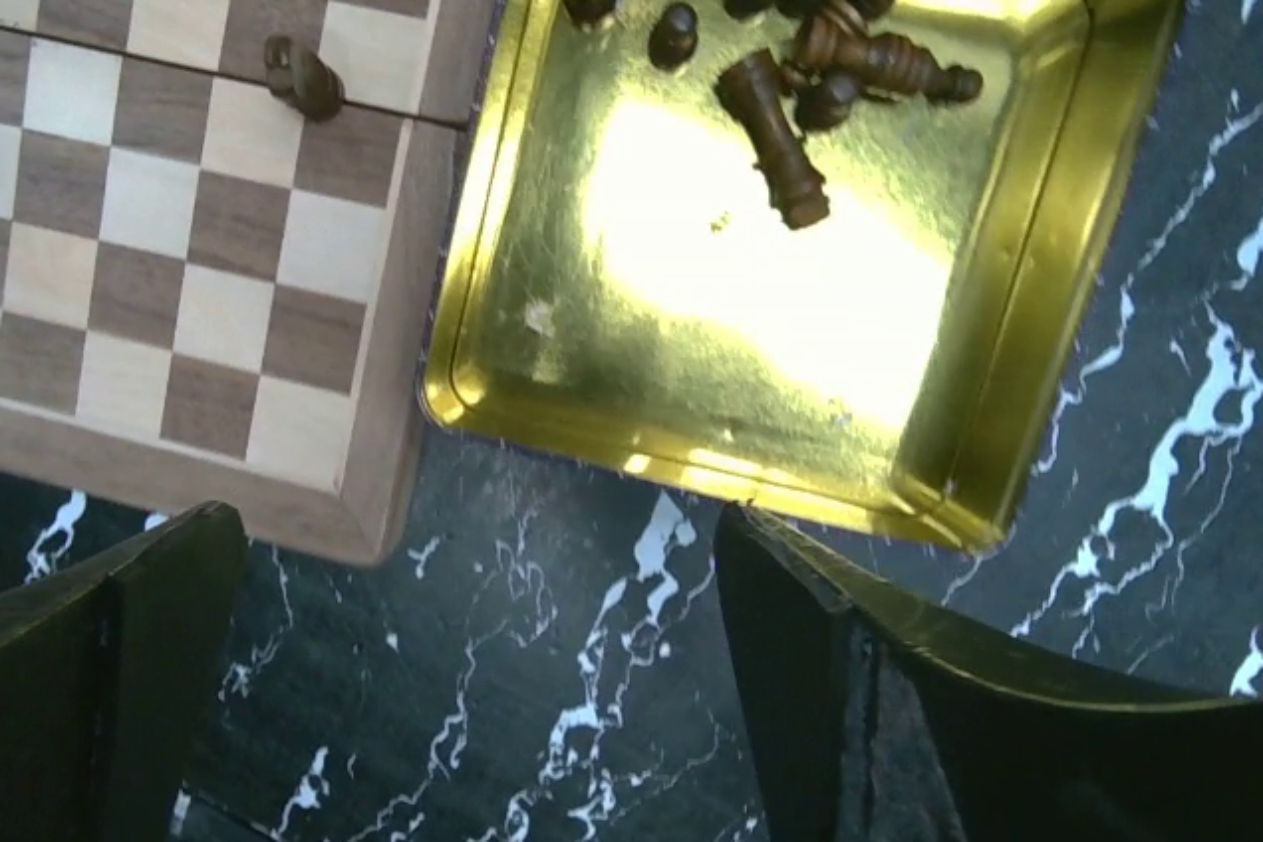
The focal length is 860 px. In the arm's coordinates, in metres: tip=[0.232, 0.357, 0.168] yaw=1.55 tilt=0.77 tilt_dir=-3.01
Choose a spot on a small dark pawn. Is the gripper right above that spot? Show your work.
Small dark pawn: at (676, 24)
Going straight down, the gripper lands at: (537, 445)
Gap right in the picture ≈ 0.039 m
Gap up in the picture ≈ 0.119 m
Picture right, in the arm's axes = (cos(yaw), sin(yaw)) = (cos(1.55), sin(1.55)) = (0.021, 1.000)
Picture up, in the arm's axes = (-sin(yaw), cos(yaw)) = (-1.000, 0.021)
Move = gap right * picture right + gap up * picture up = 0.039 * (0.021, 1.000) + 0.119 * (-1.000, 0.021) = (-0.118, 0.041) m
New position = tip + move = (0.232, 0.357) + (-0.118, 0.041) = (0.114, 0.398) m
Distance to move = sqrt((-0.118)^2 + 0.041^2) = 0.125 m
Lined up (within 0.02 m)? 0.125 >= 0.02, so no
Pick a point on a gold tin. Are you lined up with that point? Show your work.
Gold tin: at (805, 372)
Going straight down, the gripper lands at: (537, 445)
Gap right in the picture ≈ 0.083 m
Gap up in the picture ≈ 0.019 m
Picture right, in the arm's axes = (cos(yaw), sin(yaw)) = (cos(1.55), sin(1.55)) = (0.021, 1.000)
Picture up, in the arm's axes = (-sin(yaw), cos(yaw)) = (-1.000, 0.021)
Move = gap right * picture right + gap up * picture up = 0.083 * (0.021, 1.000) + 0.019 * (-1.000, 0.021) = (-0.017, 0.083) m
New position = tip + move = (0.232, 0.357) + (-0.017, 0.083) = (0.215, 0.440) m
Distance to move = sqrt((-0.017)^2 + 0.083^2) = 0.085 m
Lined up (within 0.02 m)? 0.085 >= 0.02, so no
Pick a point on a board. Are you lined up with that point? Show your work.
Board: at (44, 265)
Going straight down, the gripper lands at: (537, 445)
Gap right in the picture ≈ -0.165 m
Gap up in the picture ≈ 0.056 m
Picture right, in the arm's axes = (cos(yaw), sin(yaw)) = (cos(1.55), sin(1.55)) = (0.021, 1.000)
Picture up, in the arm's axes = (-sin(yaw), cos(yaw)) = (-1.000, 0.021)
Move = gap right * picture right + gap up * picture up = -0.165 * (0.021, 1.000) + 0.056 * (-1.000, 0.021) = (-0.059, -0.164) m
New position = tip + move = (0.232, 0.357) + (-0.059, -0.164) = (0.173, 0.193) m
Distance to move = sqrt((-0.059)^2 + (-0.164)^2) = 0.174 m
Lined up (within 0.02 m)? 0.174 >= 0.02, so no
